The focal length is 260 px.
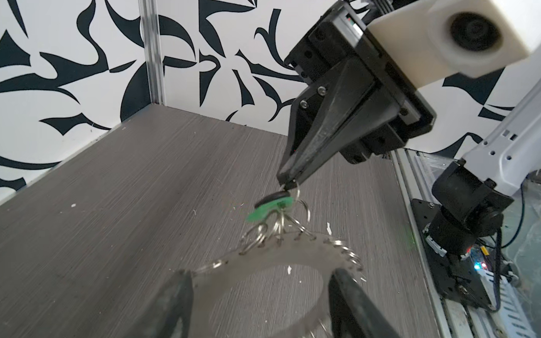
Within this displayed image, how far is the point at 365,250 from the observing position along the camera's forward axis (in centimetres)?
46.5

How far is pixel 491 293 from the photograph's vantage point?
0.43 metres

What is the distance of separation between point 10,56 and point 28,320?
1.299 ft

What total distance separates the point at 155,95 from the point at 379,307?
0.78 meters

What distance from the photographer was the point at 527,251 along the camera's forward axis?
1.676ft

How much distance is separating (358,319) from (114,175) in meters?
0.56

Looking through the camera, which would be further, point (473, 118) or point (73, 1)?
point (473, 118)

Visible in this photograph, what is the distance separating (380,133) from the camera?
7.59 inches

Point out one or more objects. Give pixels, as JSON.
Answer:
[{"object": "keys", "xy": [268, 211]}]

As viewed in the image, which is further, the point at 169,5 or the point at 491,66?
the point at 169,5

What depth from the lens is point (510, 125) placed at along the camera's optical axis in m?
0.37

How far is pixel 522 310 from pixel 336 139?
47.6cm

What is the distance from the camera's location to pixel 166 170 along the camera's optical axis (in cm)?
55.0

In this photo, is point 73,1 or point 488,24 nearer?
point 488,24

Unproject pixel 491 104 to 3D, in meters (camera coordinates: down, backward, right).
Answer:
(-0.151, -0.642, 0.538)

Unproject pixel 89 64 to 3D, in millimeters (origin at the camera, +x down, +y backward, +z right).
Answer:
(-230, -558, -423)

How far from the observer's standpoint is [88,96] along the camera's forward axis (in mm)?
576

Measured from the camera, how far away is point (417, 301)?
0.41 m
